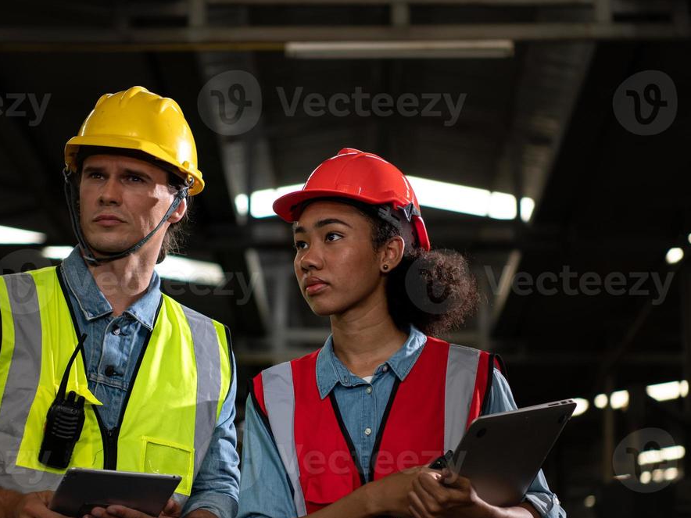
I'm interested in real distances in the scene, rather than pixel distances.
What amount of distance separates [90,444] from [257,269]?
41.4 ft

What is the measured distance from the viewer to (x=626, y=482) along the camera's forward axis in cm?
1072

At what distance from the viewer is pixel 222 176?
12.0m

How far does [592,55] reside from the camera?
374 inches

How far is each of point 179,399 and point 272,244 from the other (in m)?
10.2

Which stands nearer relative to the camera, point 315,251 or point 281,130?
point 315,251

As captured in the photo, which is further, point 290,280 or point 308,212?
point 290,280

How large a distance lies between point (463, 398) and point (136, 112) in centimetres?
108

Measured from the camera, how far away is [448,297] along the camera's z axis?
2991 mm

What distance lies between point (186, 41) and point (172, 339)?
6.13 metres

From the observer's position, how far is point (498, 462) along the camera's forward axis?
244 centimetres

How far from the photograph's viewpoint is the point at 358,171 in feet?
9.54

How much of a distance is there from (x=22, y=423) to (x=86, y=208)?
1.89ft

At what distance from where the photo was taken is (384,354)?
2.88 m

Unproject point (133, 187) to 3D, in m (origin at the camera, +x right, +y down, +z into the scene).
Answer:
(-0.52, -0.17, 3.02)

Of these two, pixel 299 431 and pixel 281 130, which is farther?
pixel 281 130

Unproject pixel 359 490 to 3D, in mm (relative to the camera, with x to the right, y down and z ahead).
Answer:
(30, 475, 2531)

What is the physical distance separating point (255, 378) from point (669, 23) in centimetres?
690

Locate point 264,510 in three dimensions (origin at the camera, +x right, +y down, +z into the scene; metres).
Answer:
(-0.18, 0.55, 2.68)

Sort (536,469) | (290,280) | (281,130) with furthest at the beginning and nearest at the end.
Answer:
(290,280)
(281,130)
(536,469)

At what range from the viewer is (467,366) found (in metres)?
2.81

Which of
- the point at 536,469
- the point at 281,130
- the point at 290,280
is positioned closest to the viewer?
the point at 536,469

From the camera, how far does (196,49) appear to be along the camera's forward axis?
29.4 feet
